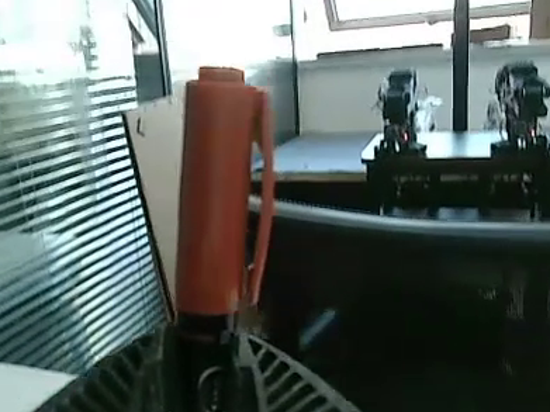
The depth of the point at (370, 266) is 0.631 m.
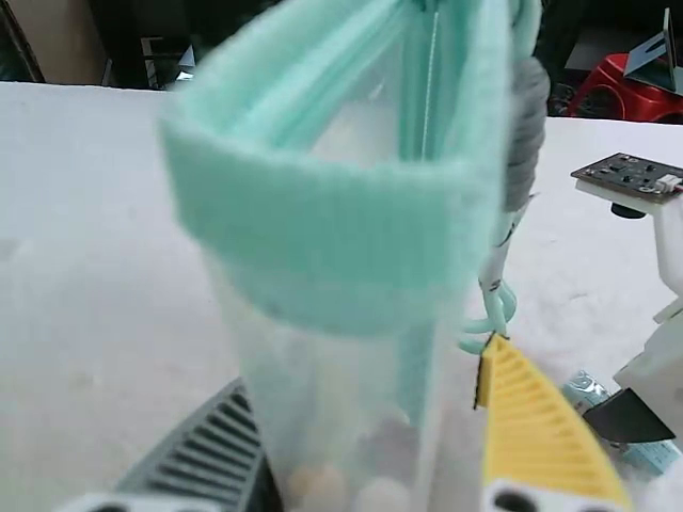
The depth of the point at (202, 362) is 0.254 m.
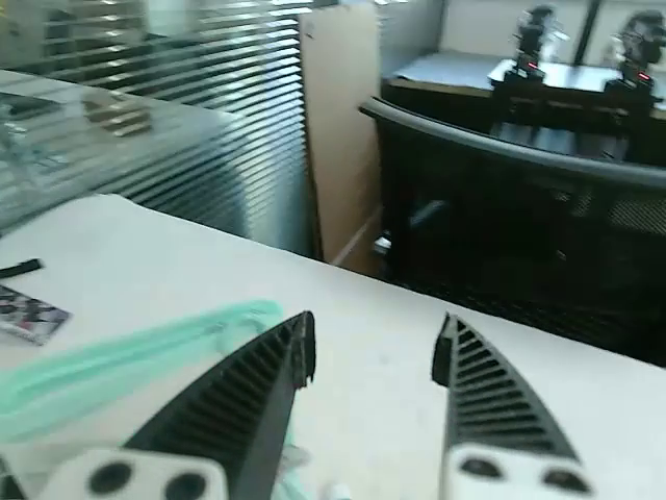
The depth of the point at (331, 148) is 1.172 m.
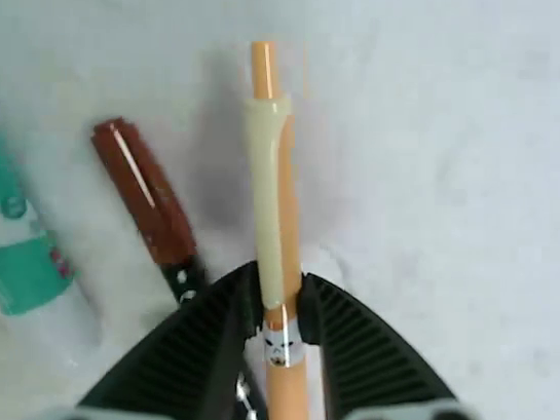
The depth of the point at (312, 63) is 0.128 m.
